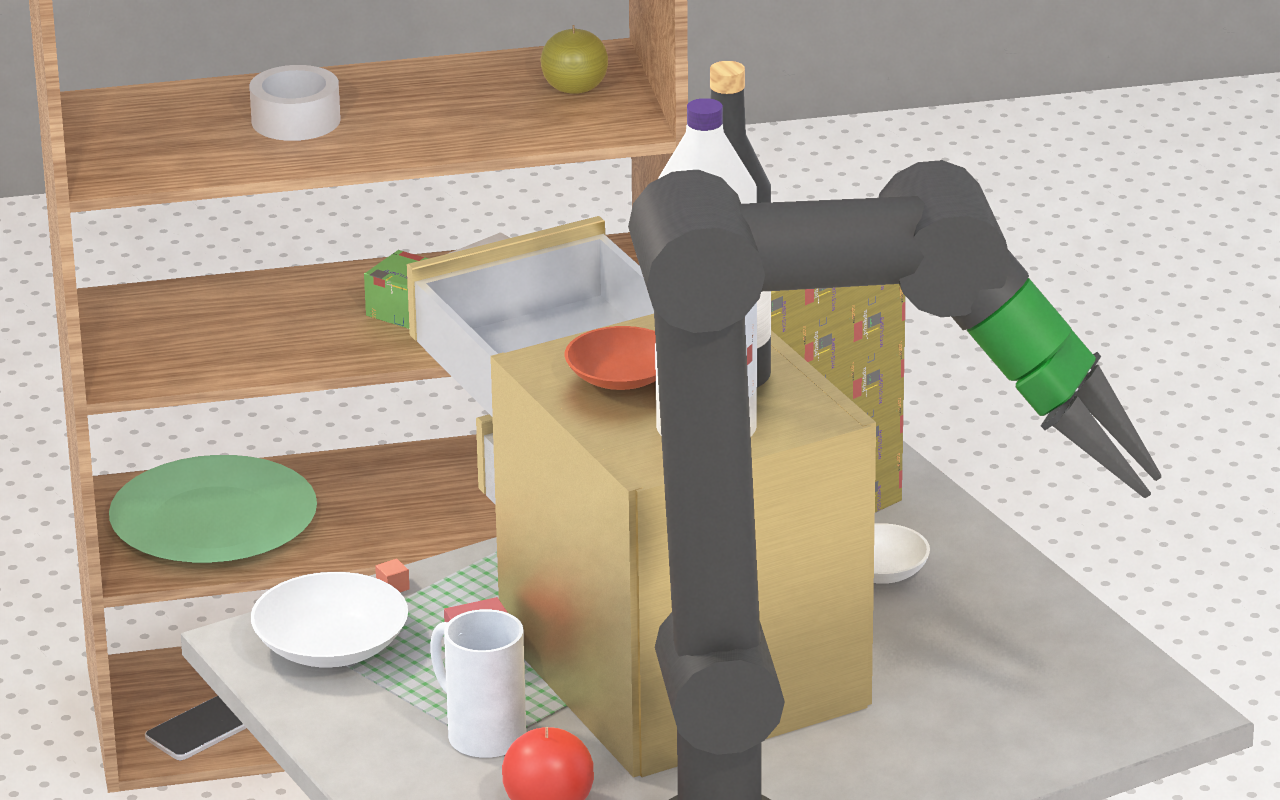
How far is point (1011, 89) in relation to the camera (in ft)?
23.784

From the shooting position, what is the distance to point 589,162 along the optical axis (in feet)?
23.231

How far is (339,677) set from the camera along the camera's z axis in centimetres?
417.2

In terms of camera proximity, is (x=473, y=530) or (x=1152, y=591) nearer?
(x=473, y=530)

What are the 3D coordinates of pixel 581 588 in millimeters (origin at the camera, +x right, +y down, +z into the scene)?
(-52, 167, 4023)

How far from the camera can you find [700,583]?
147.18 inches

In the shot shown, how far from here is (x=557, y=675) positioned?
4126 mm

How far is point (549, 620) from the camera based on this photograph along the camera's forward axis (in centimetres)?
411.1

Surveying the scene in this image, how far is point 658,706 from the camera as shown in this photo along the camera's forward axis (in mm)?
3994

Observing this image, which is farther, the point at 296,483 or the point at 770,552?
the point at 296,483

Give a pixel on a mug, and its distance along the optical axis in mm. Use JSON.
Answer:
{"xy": [482, 680], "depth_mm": 4011}

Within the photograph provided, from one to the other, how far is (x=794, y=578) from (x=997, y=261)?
422mm

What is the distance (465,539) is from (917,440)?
0.971 m

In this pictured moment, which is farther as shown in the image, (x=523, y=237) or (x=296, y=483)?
(x=296, y=483)

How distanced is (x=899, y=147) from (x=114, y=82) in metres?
1.228

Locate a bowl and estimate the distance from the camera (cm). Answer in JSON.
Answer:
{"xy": [614, 357], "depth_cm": 406.9}

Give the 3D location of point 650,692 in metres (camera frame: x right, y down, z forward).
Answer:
(0.009, 0.257, 3.982)

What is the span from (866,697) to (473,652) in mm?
372

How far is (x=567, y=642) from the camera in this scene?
160.80 inches
